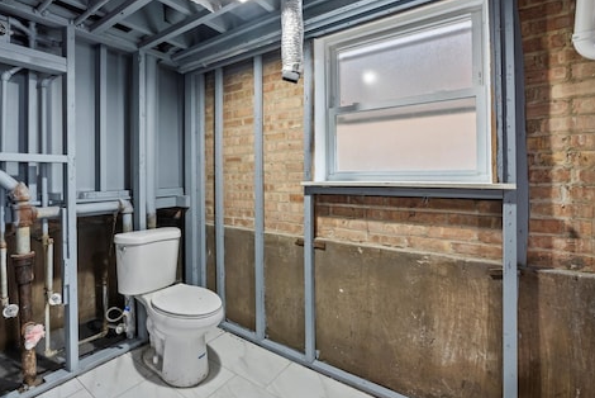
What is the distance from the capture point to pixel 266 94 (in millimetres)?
2156

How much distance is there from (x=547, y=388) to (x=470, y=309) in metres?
0.40

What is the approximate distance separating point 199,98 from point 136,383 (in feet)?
6.64

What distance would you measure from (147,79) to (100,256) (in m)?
1.39

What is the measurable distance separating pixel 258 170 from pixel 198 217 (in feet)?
2.41

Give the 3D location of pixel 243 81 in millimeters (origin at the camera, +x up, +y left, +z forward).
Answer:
(882, 408, 2262)

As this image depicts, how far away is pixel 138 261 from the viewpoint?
200cm

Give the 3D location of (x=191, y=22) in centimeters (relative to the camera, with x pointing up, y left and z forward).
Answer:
(106, 64, 177)

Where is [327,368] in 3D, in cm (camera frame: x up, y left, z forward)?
(-103, -17, 200)

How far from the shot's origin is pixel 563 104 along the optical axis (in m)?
1.37

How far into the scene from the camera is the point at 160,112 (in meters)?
2.44

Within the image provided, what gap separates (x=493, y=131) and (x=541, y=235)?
1.64ft

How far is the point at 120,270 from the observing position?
2.03 meters

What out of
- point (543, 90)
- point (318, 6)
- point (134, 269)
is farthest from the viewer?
point (134, 269)

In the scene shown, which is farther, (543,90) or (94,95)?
(94,95)

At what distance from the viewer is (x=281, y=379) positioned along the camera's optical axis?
1929mm

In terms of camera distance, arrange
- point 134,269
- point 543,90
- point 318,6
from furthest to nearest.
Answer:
point 134,269
point 318,6
point 543,90

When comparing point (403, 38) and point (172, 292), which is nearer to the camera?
point (403, 38)

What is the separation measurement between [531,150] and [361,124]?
2.69 ft

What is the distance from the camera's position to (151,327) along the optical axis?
203 centimetres

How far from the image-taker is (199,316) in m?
1.76

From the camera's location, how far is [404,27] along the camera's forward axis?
1.69 m
